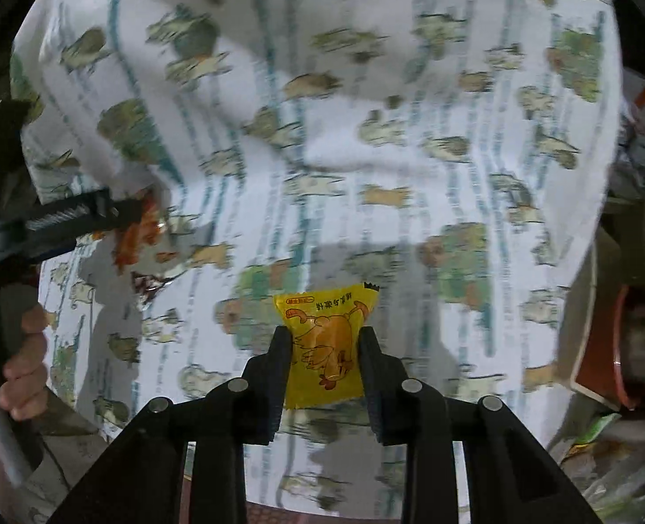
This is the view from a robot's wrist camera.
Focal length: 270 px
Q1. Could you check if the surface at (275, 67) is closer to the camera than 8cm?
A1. nope

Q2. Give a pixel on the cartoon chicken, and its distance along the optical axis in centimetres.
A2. (325, 342), 11.3cm

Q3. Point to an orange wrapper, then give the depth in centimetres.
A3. (144, 232), 21.7cm

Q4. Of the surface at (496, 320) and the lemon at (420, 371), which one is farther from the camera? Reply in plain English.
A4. I don't see any lemon in this image.

